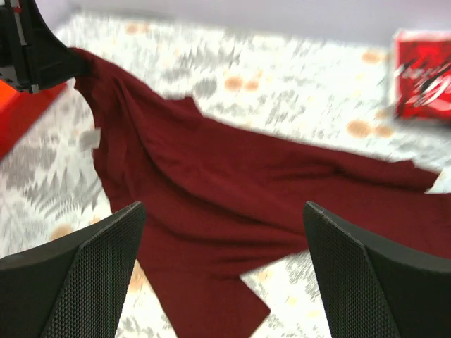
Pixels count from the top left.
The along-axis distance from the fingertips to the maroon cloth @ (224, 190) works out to 177 millimetres.
